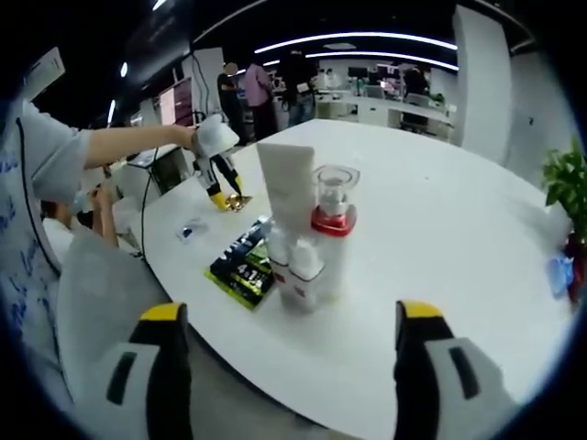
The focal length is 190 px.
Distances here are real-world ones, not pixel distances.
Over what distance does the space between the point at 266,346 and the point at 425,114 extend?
259.6 cm

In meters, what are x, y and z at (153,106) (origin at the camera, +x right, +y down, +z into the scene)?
(-3.196, -2.596, 3.014)

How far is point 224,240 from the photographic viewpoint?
343mm

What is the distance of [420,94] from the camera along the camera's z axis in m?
2.22

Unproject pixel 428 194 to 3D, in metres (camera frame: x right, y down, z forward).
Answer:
(0.333, -0.060, 0.383)

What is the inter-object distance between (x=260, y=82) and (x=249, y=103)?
35.7 cm

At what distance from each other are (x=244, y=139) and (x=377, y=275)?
10.868 feet

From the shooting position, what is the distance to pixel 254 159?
2.113ft

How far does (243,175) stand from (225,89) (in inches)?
113.07

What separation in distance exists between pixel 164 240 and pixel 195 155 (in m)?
0.20

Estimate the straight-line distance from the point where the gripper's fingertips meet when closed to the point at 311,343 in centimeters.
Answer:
10.9

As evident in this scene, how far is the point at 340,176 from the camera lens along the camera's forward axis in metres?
0.15

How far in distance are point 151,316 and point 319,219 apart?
0.483 ft

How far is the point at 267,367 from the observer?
0.17m

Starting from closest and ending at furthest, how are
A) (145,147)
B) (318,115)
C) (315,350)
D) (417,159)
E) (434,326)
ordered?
1. (434,326)
2. (315,350)
3. (145,147)
4. (417,159)
5. (318,115)

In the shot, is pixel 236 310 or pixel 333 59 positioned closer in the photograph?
pixel 236 310

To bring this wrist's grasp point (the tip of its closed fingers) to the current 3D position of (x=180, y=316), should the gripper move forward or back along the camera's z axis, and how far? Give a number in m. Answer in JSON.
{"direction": "back", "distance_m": 0.046}

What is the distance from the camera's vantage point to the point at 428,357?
47 mm

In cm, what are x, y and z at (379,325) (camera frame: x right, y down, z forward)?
(10.6, 13.0, 19.2)

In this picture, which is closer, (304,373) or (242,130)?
(304,373)

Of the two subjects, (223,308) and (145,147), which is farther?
(145,147)

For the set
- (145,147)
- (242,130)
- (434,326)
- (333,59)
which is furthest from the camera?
(333,59)

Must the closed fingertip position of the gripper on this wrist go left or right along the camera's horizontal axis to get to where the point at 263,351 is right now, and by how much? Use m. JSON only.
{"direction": "left", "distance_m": 0.045}

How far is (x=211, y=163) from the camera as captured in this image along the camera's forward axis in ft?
1.20

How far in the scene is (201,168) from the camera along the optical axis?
0.35 m

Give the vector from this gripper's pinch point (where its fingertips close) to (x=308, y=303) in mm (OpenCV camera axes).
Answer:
(7, 42, 79)

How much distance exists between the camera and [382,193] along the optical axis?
40.2cm
